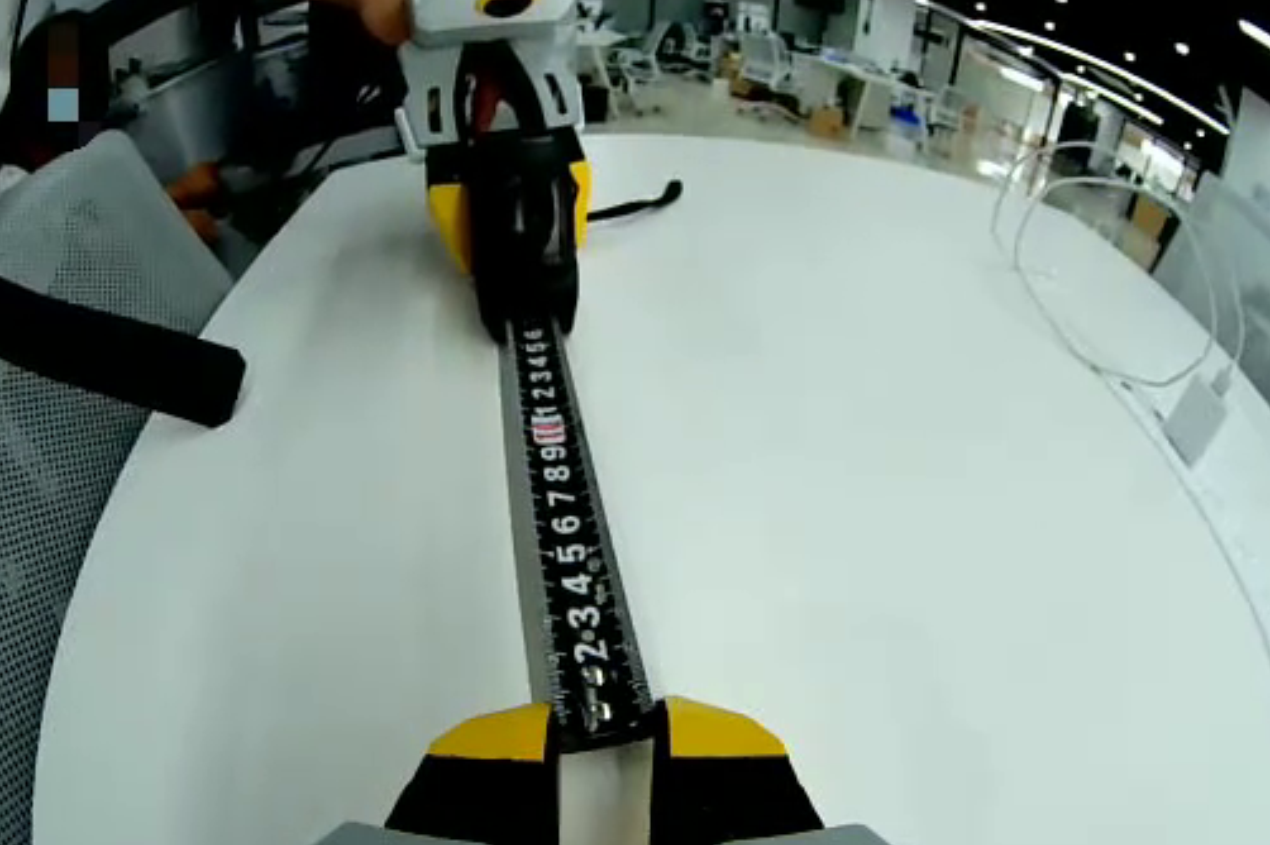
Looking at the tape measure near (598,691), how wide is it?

28 mm.

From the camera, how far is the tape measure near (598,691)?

115 mm.

